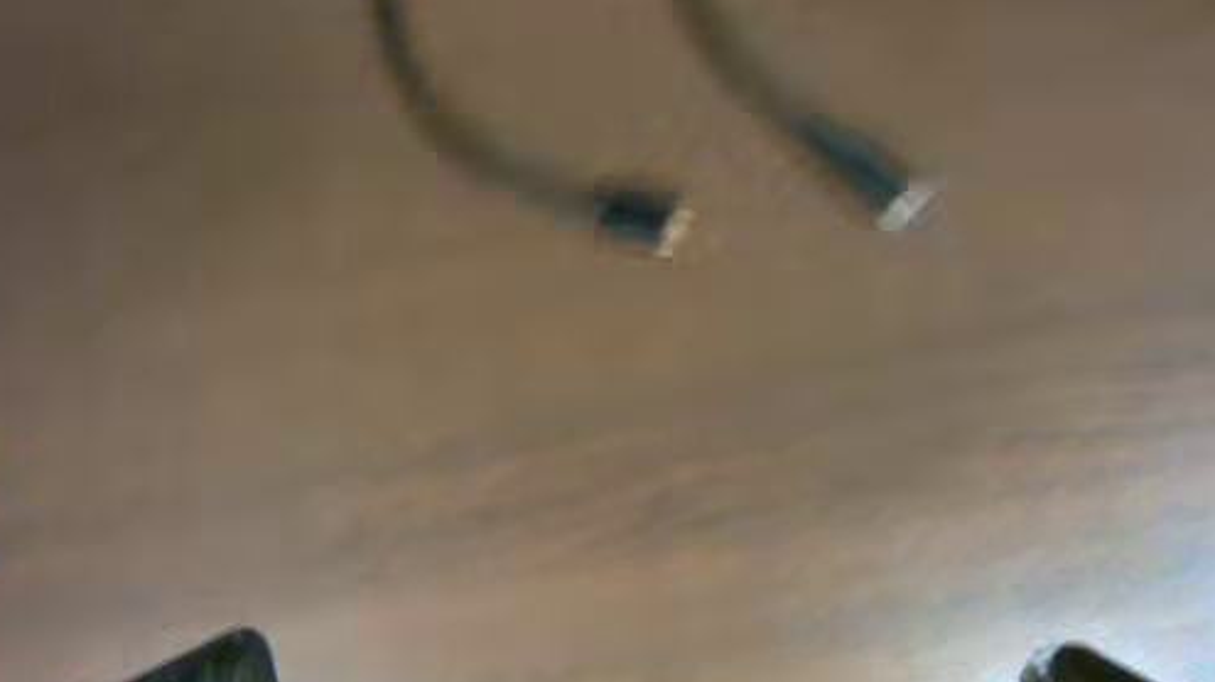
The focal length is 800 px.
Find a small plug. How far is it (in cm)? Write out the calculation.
Location: (641, 214)
Endpoints: (595, 194), (683, 232)
Size in pixels = √((683 - 595)² + (232 - 194)²) = 96 px
Actual size ≈ 3.1 cm
Depth = focal length · actual size / size in pixels = 800 · 3.1 / 96 = 25.8 cm
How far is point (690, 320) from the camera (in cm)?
26.0
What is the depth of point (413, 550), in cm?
25.8
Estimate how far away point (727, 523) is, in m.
0.263
